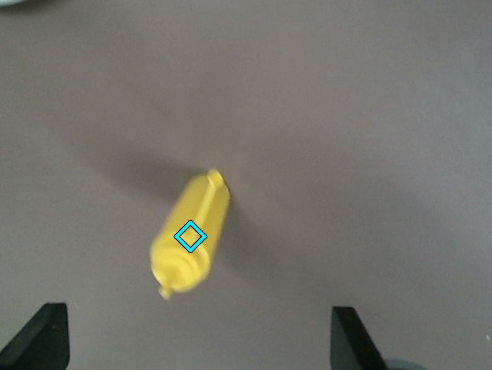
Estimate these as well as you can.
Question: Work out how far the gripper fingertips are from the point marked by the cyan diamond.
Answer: 7.8 inches

